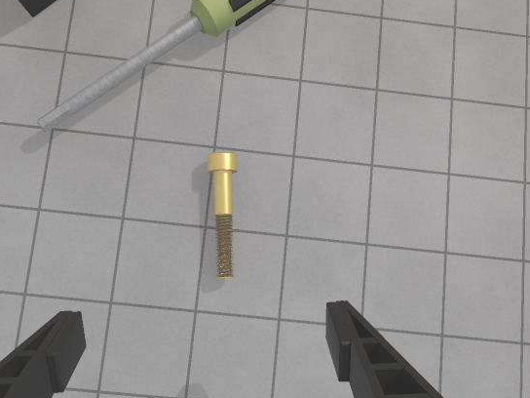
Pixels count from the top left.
Q: For alignment with the spot at pixel (284,349), is a left correction of the hand required?
A: No.
Q: Along the tool's up/down axis, how far is the bolt at (223,207) from the gripper's pointing line? Tell me briefly.
A: It's 15 mm up.
Q: Give me the in-plane correction for aiming the gripper at the spot at pixel (447,37). Tell me briefly.
A: Jog 81 mm right and 64 mm up.
Q: Is the fingertip distance to the screwdriver at (207,18) shorter than 60 mm?
A: No.
Q: What two moves in the plane at right angles to the fingers would put the TCP in line with the spot at pixel (377,2)? Tell me briefly.
A: Shift 57 mm right and 76 mm up.
Q: Which way is the bolt at (223,207) from the fingertips, left or right, and how far? Tell me briefly.
A: For the bolt at (223,207): 3 mm right.
